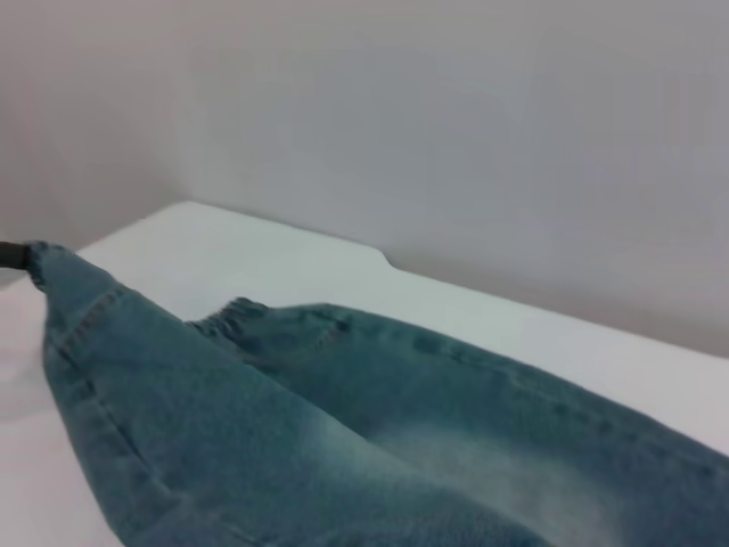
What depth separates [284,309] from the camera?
0.65 meters

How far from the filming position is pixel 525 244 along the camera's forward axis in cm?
57.2

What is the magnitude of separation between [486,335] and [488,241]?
8.7 centimetres

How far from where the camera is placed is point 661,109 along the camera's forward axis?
447 millimetres

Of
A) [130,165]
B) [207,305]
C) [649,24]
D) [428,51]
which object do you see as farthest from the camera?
[130,165]

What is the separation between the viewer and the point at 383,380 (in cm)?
54.8

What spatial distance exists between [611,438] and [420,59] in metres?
0.32

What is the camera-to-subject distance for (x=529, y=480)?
435 millimetres

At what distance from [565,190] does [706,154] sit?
0.344 feet

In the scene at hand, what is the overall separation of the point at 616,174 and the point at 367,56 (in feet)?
0.76

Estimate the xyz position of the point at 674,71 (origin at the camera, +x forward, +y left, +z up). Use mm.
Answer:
(430, -187, 126)

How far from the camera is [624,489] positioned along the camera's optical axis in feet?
1.36

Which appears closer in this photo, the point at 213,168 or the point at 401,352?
the point at 401,352

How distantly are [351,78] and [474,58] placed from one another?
0.13 m

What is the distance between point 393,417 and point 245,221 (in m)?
0.44

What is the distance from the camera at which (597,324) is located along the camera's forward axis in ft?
1.85

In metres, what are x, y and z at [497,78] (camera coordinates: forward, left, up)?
(0.513, -0.092, 0.146)

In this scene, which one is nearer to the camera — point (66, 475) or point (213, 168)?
point (66, 475)

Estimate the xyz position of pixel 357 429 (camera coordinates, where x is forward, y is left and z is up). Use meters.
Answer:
(0.505, 0.011, -0.112)

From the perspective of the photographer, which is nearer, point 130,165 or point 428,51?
point 428,51

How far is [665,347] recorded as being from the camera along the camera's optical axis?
51.2 cm

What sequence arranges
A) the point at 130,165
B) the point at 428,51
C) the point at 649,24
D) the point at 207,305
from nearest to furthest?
the point at 649,24 < the point at 428,51 < the point at 207,305 < the point at 130,165

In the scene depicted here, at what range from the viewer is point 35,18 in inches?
36.20
